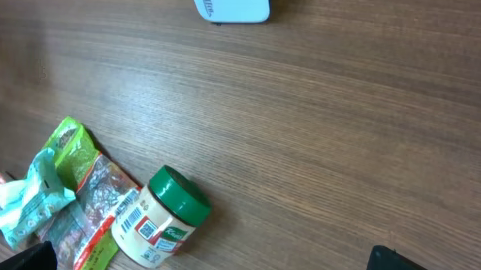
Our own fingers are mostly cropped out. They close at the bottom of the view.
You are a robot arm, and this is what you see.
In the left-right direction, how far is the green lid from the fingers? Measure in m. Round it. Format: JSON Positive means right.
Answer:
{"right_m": -0.03}
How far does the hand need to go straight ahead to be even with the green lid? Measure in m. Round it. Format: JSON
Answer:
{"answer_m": 0.18}
